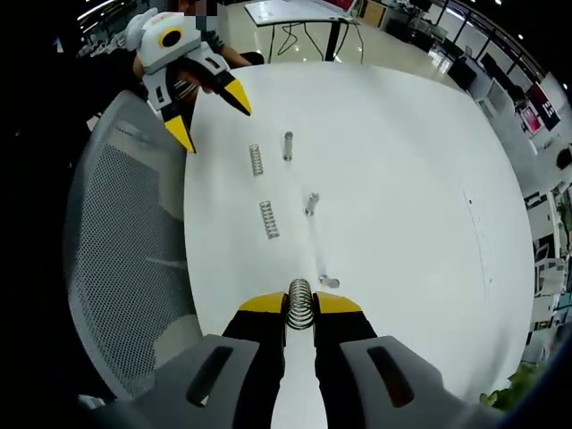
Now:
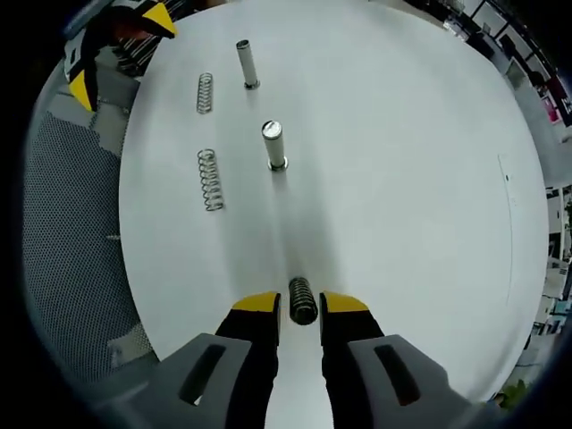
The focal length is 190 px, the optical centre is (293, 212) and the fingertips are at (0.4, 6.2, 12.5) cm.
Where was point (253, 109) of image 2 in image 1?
[291, 174]
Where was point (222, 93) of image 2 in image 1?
[269, 162]
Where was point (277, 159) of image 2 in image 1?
[309, 206]
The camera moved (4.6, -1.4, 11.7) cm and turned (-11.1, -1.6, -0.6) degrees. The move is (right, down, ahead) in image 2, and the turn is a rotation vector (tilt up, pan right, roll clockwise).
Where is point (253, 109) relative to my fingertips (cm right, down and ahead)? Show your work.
Same point in image 1: (291, 174)
Lens distortion: too large to triangulate
Depth ≈ 16.1 cm
Right of the camera ≈ -3.8 cm
Down from the camera ≈ -10.0 cm
Offset = (right, down, depth) − fingertips = (-3.8, -10.0, 16.1) − (0.4, 6.2, 12.5) = (-4.2, -16.2, 3.6) cm
If I closed now, would that point be between the fingertips? no
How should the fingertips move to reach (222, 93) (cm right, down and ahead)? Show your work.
Same point in image 1: (269, 162)
Lens distortion: too large to triangulate
Depth ≈ 16.3 cm
Right of the camera ≈ -7.5 cm
Down from the camera ≈ -12.7 cm
Offset = (right, down, depth) − fingertips = (-7.5, -12.7, 16.3) − (0.4, 6.2, 12.5) = (-7.9, -18.9, 3.8) cm
If I closed now, would that point be between the fingertips? no
